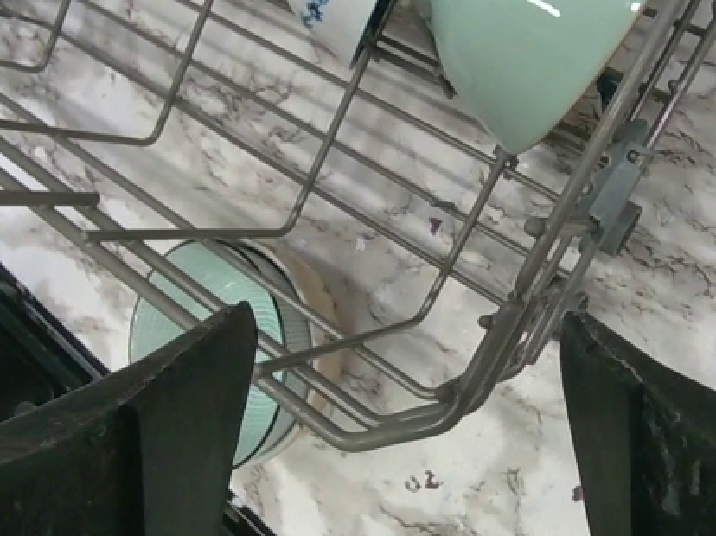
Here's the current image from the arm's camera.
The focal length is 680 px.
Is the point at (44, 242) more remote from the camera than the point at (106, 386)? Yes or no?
yes

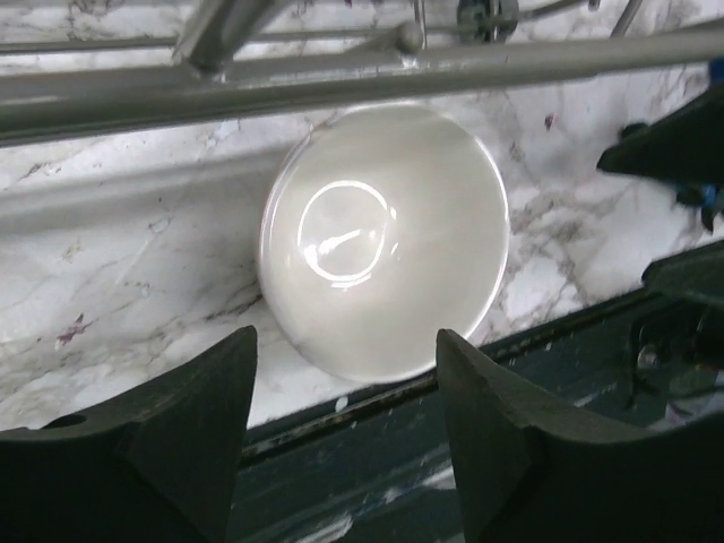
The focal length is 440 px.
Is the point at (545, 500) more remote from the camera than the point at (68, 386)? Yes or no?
no

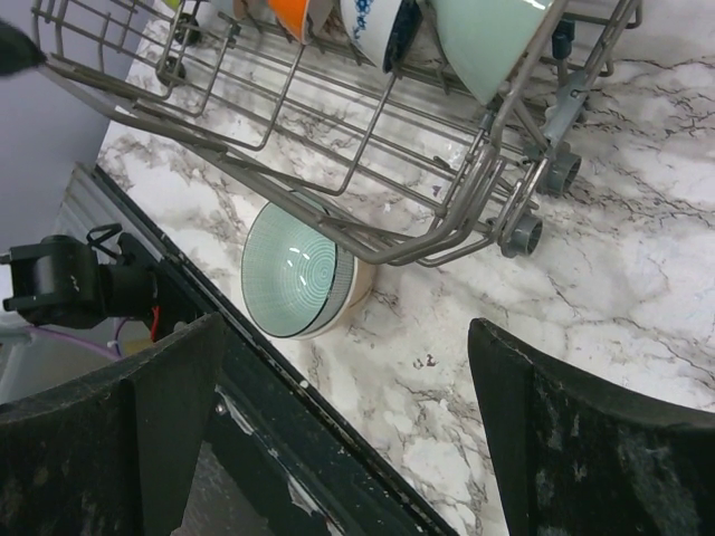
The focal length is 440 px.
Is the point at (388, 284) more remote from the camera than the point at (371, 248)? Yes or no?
yes

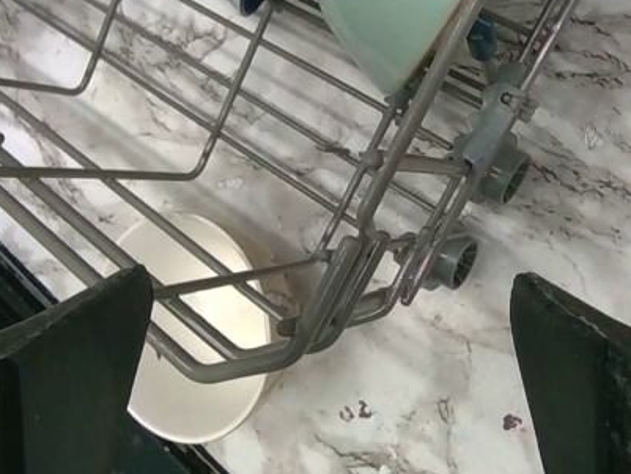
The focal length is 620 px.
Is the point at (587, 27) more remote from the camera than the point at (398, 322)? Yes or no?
no

